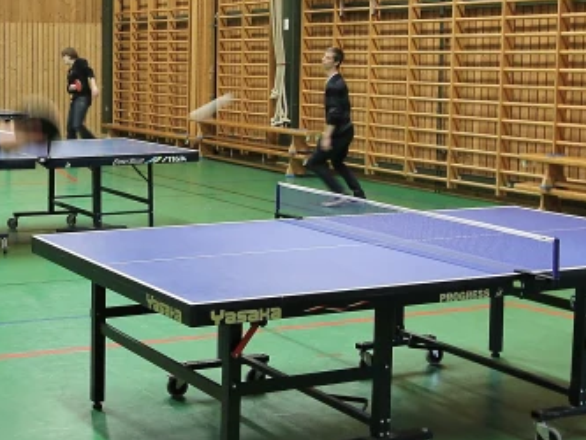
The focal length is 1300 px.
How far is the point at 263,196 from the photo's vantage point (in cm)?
1413

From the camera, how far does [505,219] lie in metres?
6.42

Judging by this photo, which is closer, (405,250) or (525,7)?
(405,250)

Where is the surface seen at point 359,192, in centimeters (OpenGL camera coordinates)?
(58, 24, -1181)

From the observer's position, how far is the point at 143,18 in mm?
21340

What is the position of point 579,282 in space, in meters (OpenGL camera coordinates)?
(1.02, -0.23, -4.91)

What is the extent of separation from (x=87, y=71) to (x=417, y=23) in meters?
4.24

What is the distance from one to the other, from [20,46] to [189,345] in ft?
51.7

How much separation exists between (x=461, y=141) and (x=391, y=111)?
96 centimetres

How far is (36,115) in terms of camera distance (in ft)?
12.0

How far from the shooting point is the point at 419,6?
14.7 meters

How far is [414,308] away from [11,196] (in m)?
6.72

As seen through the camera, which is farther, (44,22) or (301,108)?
(44,22)

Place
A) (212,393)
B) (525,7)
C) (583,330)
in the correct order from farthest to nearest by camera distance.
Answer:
1. (525,7)
2. (583,330)
3. (212,393)

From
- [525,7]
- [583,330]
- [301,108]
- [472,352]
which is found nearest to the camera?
[583,330]

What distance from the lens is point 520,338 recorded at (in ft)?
23.7

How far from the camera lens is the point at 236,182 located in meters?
15.7

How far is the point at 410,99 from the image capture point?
49.0 ft

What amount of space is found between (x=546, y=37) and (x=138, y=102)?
9888 millimetres

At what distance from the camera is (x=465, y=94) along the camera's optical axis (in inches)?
569

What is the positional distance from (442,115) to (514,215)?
26.1ft

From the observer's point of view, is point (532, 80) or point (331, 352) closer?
point (331, 352)

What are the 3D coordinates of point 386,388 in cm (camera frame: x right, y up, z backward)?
(33, -61, -476)
